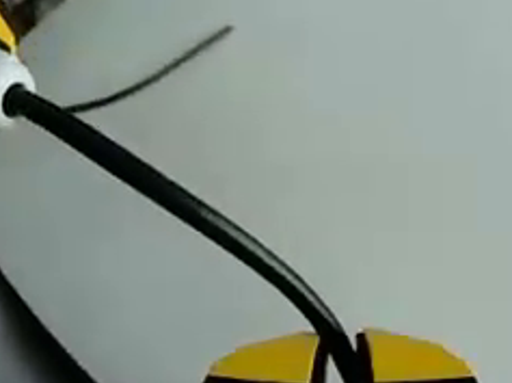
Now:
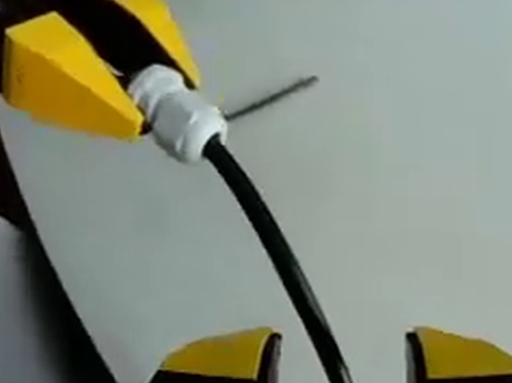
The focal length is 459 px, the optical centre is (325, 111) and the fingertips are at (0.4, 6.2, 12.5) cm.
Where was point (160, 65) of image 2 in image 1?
out of view
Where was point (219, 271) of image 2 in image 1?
[172, 251]
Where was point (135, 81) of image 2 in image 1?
out of view
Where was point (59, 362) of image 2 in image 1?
out of view
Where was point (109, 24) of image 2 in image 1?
out of view
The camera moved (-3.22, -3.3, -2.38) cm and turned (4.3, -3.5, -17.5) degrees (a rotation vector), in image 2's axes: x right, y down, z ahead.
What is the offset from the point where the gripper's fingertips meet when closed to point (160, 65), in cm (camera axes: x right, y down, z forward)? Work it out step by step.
In image 1: out of view, so can't triangulate
Estimated depth: about 13.8 cm
Right of the camera: about -5.2 cm
Down from the camera: about -1.4 cm
Offset = (right, down, depth) - fingertips = (-5.2, -1.4, 13.8) - (0.4, 6.2, 12.5) = (-5.6, -7.6, 1.3) cm
Between the fingers? no
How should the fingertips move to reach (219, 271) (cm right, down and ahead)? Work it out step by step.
In image 1: (172, 251)
Lens distortion: too large to triangulate
Estimated depth: about 29.9 cm
Right of the camera: about -7.4 cm
Down from the camera: about 11.1 cm
Offset = (right, down, depth) - fingertips = (-7.4, 11.1, 29.9) - (0.4, 6.2, 12.5) = (-7.8, 4.9, 17.4) cm
Between the fingers? no
